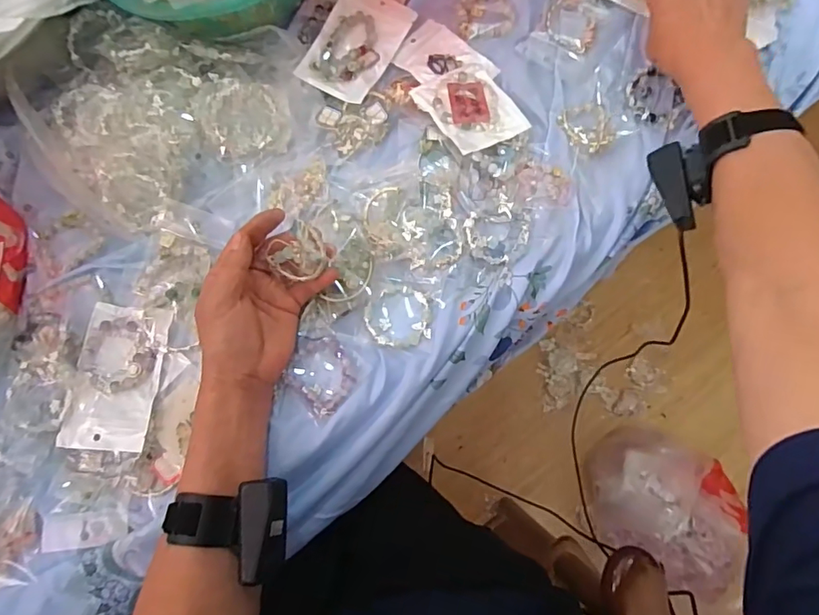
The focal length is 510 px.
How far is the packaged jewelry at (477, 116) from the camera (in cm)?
49.3
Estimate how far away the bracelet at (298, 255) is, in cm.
41.4
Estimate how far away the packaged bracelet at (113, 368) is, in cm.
43.8
